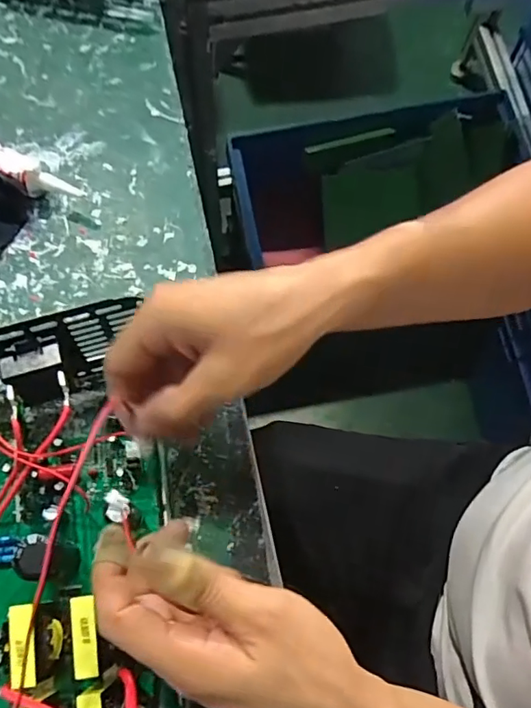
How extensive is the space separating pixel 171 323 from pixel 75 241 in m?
0.16

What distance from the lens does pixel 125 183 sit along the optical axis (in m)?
0.40

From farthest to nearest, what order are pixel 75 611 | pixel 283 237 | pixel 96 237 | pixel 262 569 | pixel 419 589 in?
1. pixel 283 237
2. pixel 419 589
3. pixel 96 237
4. pixel 262 569
5. pixel 75 611

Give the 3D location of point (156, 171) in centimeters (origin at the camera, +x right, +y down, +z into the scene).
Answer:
(-8.1, -12.7, 40.5)

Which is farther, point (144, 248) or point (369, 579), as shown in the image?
point (369, 579)

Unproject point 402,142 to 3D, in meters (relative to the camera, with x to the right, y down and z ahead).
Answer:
(0.241, -0.360, 1.023)

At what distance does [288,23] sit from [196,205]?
9.61 inches

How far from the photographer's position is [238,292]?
263 mm

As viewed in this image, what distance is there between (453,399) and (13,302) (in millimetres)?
989

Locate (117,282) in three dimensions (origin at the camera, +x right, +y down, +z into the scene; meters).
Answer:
(-0.103, -0.045, 0.368)

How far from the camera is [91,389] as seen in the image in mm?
335

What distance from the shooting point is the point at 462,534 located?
431 millimetres

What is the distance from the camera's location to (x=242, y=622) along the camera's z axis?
0.662 ft

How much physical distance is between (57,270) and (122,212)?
0.06 m

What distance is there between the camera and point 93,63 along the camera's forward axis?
43.6 centimetres

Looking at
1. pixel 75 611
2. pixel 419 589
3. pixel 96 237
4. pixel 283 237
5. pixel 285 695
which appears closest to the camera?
pixel 285 695

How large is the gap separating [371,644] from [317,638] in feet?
0.82

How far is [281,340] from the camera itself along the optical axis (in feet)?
0.85

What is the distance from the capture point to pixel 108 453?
317 mm

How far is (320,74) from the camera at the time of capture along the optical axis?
1.37 m

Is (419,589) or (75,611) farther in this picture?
(419,589)

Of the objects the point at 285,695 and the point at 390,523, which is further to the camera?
the point at 390,523

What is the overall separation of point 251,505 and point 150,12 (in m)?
0.39
